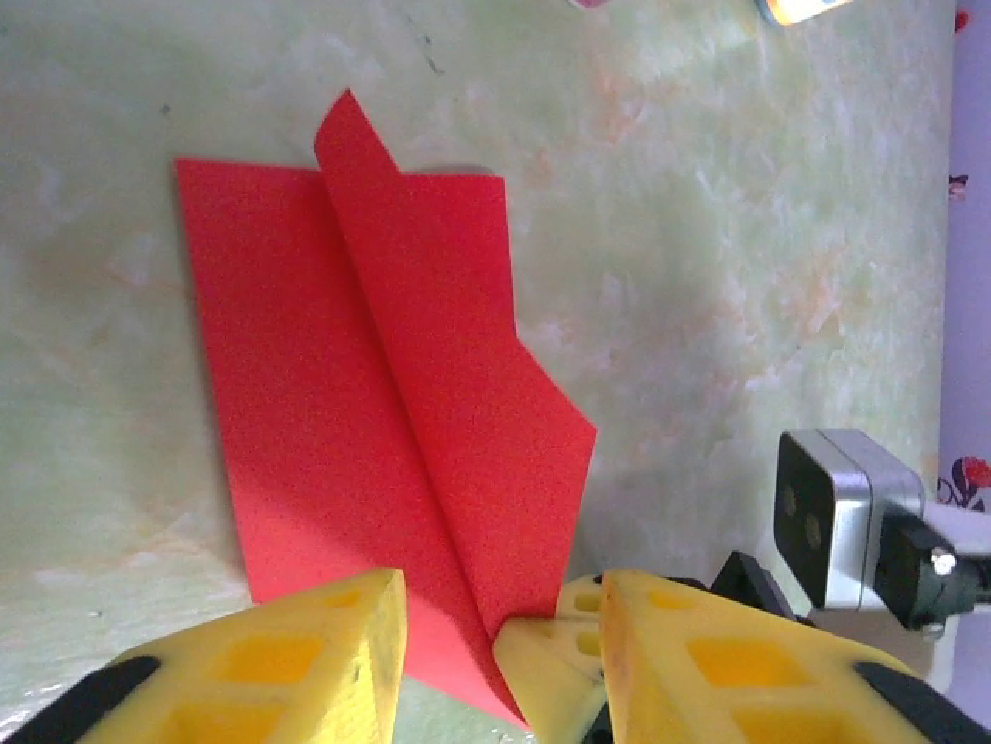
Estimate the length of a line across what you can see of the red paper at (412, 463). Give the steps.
Actual span ≈ 17.3 cm
Edges: (344, 97), (455, 694)
Span in the image = √((455 - 344)² + (694 - 97)²) = 607 px
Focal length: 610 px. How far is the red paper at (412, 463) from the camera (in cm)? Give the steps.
Depth = focal length · actual span / span in the image = 610 · 17.3 / 607 = 17.4 cm
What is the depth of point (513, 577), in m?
0.178
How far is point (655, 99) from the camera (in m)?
0.257
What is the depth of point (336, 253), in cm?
15.8
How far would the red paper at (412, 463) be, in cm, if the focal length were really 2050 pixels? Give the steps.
Depth = focal length · actual span / span in the image = 2050 · 17.3 / 607 = 58.4 cm
